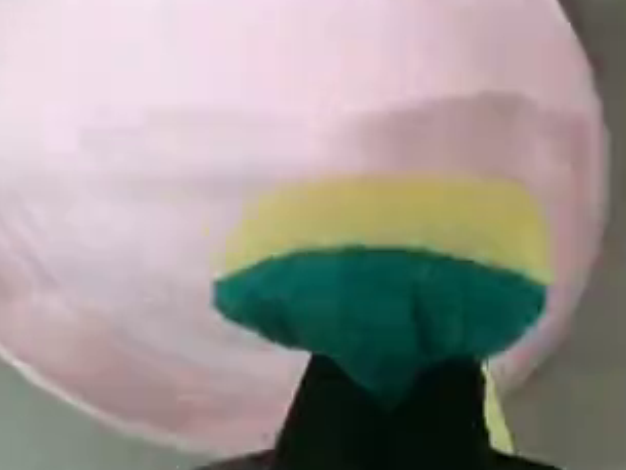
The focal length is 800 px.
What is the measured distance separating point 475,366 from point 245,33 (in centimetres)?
12.4

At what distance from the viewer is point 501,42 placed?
0.650ft

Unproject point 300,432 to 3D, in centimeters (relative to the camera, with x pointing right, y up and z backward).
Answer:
(-0.1, -2.9, -12.3)

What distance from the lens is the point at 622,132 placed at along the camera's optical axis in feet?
0.709

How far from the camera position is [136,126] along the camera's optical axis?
24.3 centimetres

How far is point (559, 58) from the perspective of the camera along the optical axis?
18.7cm

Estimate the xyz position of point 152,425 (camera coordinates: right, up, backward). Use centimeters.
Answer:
(-5.0, -6.0, -27.4)

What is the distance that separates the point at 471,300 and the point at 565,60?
0.250 feet

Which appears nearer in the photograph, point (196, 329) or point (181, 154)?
point (181, 154)

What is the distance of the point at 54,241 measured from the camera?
265mm

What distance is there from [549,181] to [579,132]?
0.066 ft

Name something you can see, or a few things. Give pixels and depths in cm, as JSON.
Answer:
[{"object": "plate", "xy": [196, 99], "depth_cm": 23.5}, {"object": "sponge", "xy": [384, 284], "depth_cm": 14.5}]

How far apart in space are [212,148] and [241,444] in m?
0.098

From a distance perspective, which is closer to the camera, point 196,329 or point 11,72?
point 11,72

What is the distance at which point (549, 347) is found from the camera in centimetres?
25.8

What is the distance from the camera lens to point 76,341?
0.275m

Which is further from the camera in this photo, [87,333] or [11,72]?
[87,333]

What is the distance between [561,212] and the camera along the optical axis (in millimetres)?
209
